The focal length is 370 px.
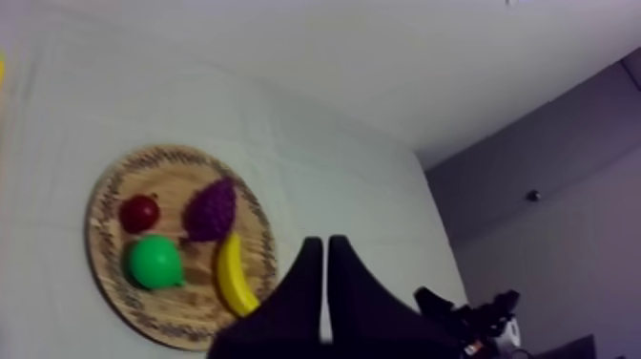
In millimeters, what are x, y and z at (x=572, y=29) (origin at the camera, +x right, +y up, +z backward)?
(902, 548, -1006)

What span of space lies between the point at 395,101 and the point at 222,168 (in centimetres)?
69.2

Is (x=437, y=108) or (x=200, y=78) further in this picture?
(x=437, y=108)

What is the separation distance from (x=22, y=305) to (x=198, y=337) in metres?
0.251

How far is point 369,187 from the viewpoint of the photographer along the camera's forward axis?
1.063m

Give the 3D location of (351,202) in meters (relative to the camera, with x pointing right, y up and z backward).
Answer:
(0.080, -0.052, -0.949)

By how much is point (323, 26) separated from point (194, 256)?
59.3 centimetres

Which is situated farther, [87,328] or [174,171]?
[174,171]

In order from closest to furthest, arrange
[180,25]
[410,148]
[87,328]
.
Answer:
[87,328], [180,25], [410,148]

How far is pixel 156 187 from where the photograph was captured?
54.9 centimetres

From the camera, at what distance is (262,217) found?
0.686m

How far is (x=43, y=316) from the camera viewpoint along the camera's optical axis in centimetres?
32.7

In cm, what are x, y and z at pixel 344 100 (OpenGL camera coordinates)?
(7.4, 24.7, -109.8)

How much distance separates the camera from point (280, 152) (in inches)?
33.14

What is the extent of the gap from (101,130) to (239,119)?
33.2 cm

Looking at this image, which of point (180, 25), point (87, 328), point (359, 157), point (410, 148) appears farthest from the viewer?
point (410, 148)

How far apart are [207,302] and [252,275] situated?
0.098 m

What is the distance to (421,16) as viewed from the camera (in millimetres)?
863

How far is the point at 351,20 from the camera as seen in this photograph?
0.824m

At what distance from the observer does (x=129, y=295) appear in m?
0.427

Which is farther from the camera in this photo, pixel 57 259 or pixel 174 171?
pixel 174 171

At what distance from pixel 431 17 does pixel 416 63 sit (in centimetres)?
17.1

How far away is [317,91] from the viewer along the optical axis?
102.2cm
